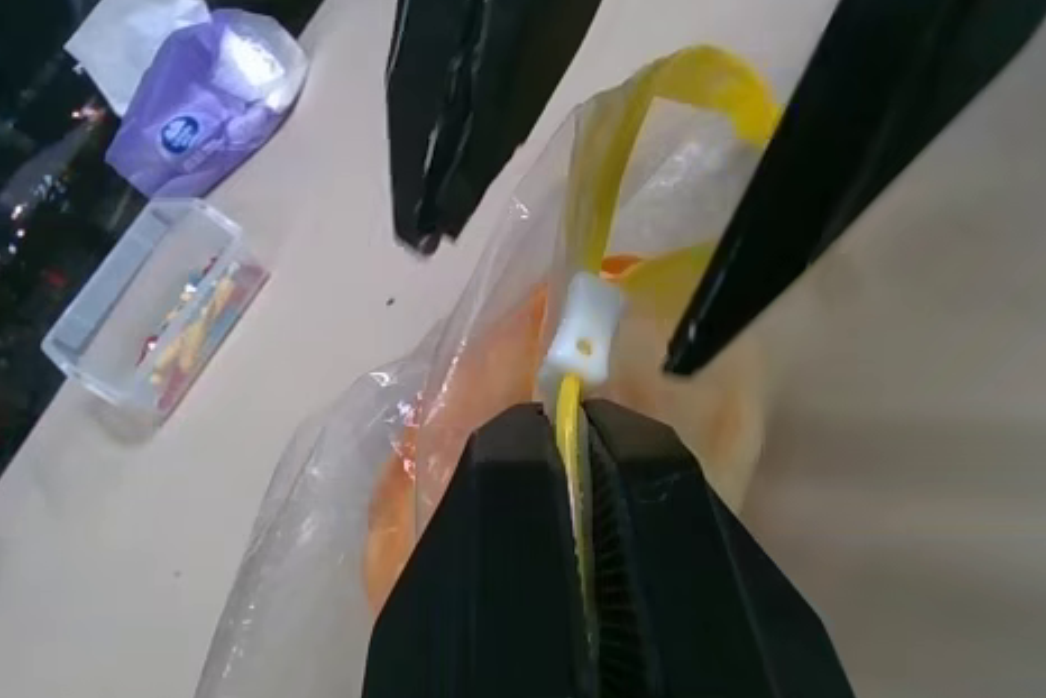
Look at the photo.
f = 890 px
1. Does the crinkly bag measure wider than 20 centimeters across? Return a boolean.
False
2. What's the depth to the crinkly bag? No need to be exact.
54 centimeters
